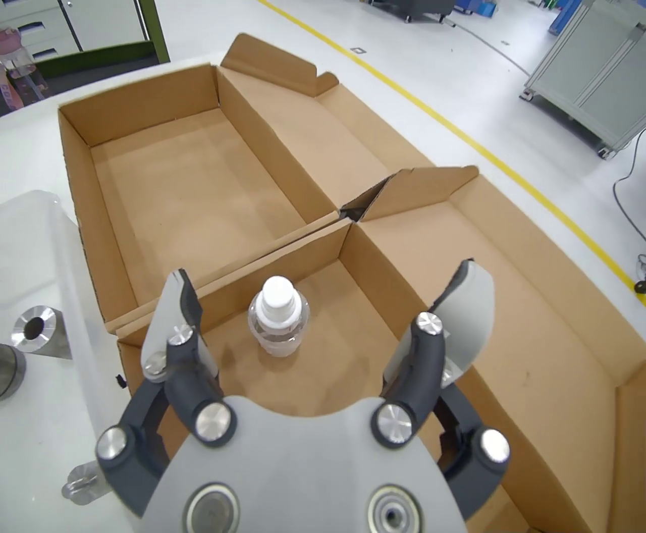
Q1. From where the camera sits, does pixel x=237, y=194 lie nearer than pixel x=374, y=148? Answer yes or no.
A1. yes

Q2. What is the Euclidean distance between pixel x=364, y=300 and pixel x=451, y=157? Reply in plain English.
A2. It's about 150.5 centimeters.

Q3. Is the gap between the camera and pixel x=78, y=396 smaller than 12 centimeters? Answer yes or no.
A3. no

Q4. Which object lies further away from the lens, pixel x=364, y=300 or pixel x=54, y=163? Reply in plain English.
A4. Looks like pixel x=54, y=163.

Q5. I need to know which is nearer the camera, pixel x=491, y=106 or pixel x=451, y=157. Reply in plain English.
A5. Going with pixel x=451, y=157.

